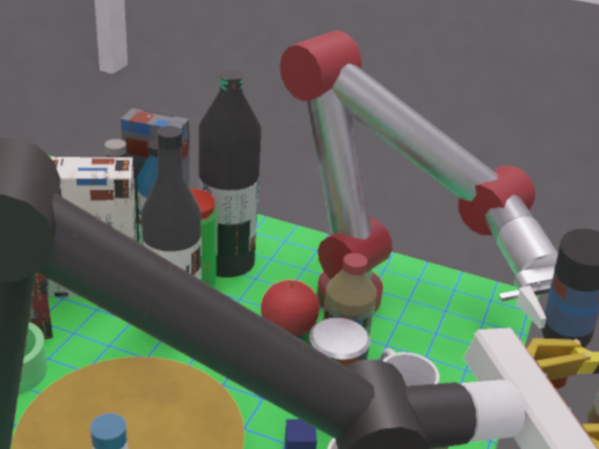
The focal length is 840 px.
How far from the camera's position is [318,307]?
1.152 metres

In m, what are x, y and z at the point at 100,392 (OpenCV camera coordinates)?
(-0.249, 0.211, 1.048)

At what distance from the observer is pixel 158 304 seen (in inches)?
19.77

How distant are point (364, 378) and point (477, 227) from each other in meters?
0.620

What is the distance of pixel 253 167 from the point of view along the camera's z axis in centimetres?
119.2

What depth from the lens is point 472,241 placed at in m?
2.800

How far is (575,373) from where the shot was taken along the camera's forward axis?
69.6 centimetres

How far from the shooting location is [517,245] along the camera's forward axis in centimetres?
106.1

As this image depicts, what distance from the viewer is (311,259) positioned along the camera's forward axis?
4.372ft

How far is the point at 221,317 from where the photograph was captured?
0.518 metres

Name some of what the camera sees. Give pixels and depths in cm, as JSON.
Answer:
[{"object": "plate", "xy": [162, 431], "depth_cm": 100.9}]

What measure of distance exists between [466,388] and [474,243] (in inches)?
87.92

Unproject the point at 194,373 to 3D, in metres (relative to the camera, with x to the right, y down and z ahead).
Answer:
(-0.135, 0.191, 1.072)
